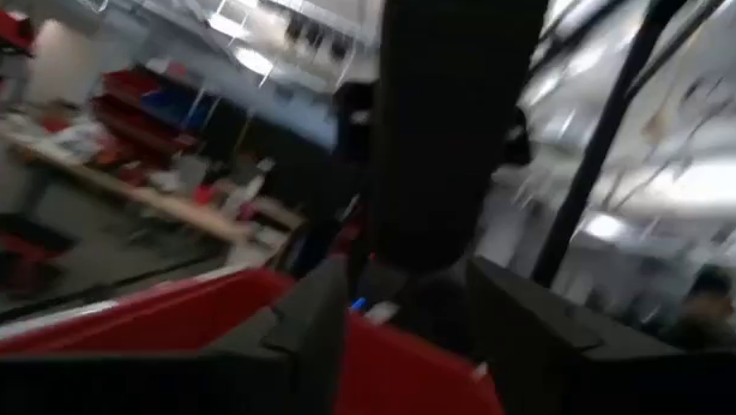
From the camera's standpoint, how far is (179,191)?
2470 mm

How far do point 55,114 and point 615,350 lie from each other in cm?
327.2

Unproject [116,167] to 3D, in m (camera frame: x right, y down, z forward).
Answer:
(-1.492, -0.239, 2.307)

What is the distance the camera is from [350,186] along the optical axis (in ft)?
12.00

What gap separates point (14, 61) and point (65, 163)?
101.6 centimetres

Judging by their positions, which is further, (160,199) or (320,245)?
(320,245)

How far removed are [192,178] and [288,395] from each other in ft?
10.22

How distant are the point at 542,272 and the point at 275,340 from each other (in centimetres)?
79.1

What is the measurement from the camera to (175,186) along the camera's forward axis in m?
2.40

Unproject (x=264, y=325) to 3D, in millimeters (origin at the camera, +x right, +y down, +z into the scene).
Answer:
(-18, 20, 66)

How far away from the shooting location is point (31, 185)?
8.285 ft

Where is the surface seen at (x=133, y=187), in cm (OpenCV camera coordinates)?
(-130.8, -11.0, 216.8)

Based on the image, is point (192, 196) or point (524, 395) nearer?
point (524, 395)

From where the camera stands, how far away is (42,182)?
2.58 meters

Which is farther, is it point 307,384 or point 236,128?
point 236,128

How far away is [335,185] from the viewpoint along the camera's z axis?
3645mm

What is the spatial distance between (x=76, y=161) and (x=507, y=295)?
2.67 m

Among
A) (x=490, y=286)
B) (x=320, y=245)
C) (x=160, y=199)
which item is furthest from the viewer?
(x=320, y=245)

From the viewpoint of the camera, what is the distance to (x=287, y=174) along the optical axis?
363.7cm

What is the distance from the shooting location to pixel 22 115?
7.877 feet

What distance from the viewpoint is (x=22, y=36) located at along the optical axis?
7.885 ft

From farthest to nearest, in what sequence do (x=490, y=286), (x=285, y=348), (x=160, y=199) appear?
(x=160, y=199) > (x=490, y=286) > (x=285, y=348)

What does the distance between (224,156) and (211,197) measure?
1140 millimetres
